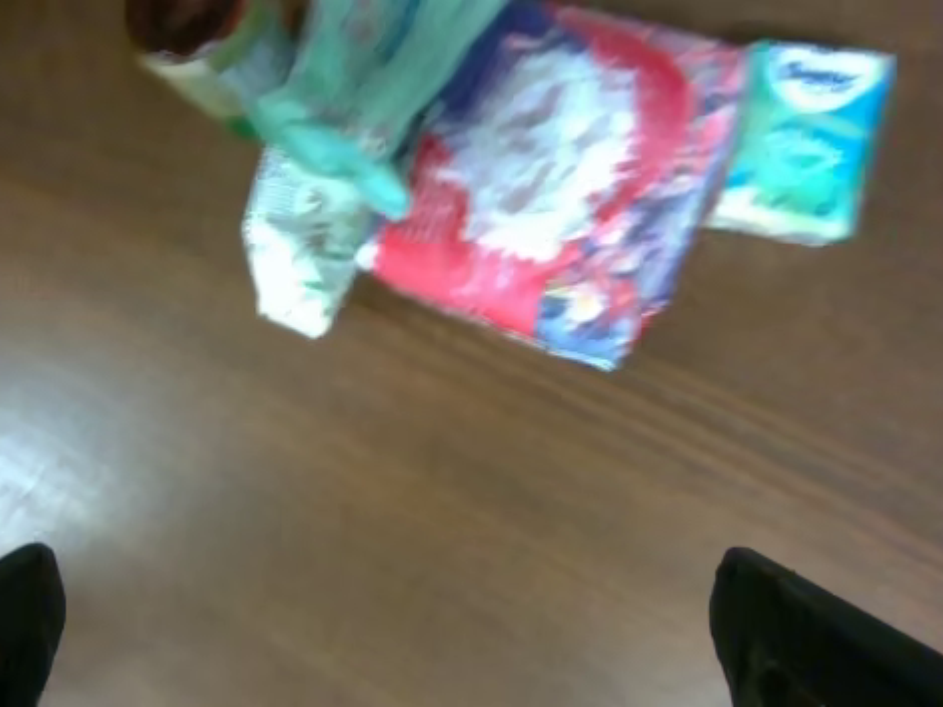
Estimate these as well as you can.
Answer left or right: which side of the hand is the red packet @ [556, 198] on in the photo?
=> right
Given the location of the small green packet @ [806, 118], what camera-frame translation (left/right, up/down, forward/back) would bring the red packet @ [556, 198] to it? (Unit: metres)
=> 0.102 m right, 0.034 m up, 0.004 m forward
